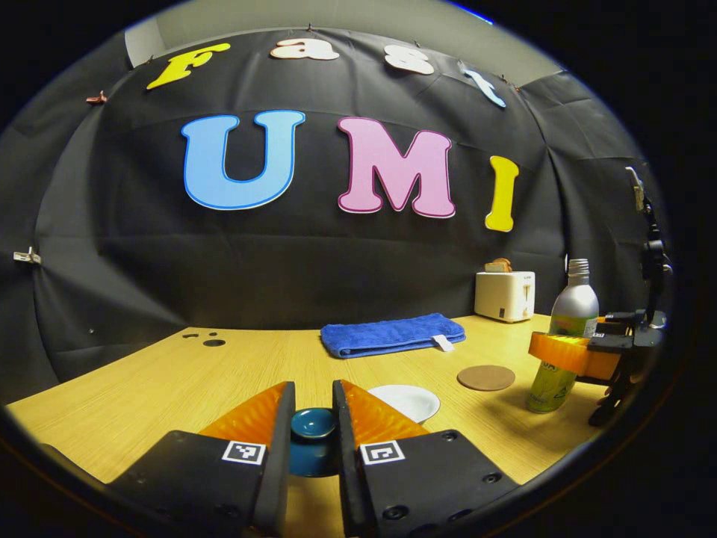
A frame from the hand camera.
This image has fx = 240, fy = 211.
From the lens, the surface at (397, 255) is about 665 millimetres away.
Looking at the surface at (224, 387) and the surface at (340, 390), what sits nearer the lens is the surface at (340, 390).
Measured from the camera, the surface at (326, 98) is 511 millimetres away.
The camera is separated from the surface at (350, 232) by 611 millimetres.
